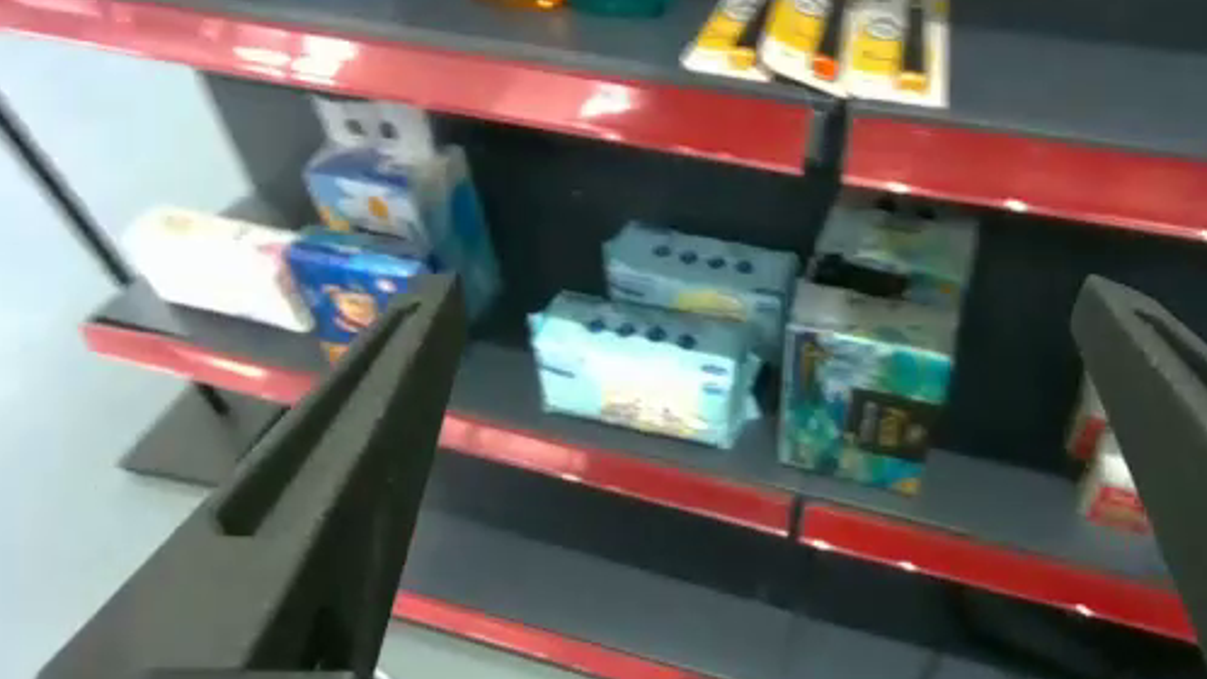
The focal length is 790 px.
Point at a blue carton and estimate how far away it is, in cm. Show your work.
Position in the image: (645, 367)
Edge pixels: (533, 350), (751, 388)
Apparent size = √((751 − 533)² + (388 − 350)²) = 221 px
Real size ≈ 20.9 cm
Distance from the camera = focal length × real size ÷ apparent size = 790 × 20.9 ÷ 221 = 74.7 cm
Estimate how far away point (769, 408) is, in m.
0.812
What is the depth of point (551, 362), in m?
0.758
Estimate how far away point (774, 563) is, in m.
1.086
